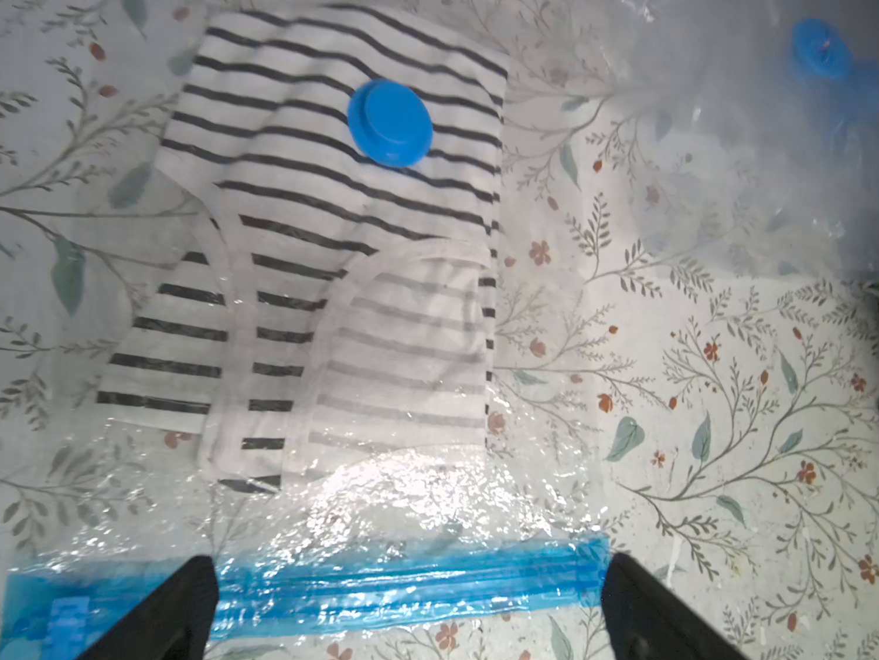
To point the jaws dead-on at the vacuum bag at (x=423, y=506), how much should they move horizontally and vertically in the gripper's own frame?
right: 0.9 centimetres / down: 8.3 centimetres
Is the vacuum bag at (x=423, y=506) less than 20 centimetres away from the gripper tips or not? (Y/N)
Y
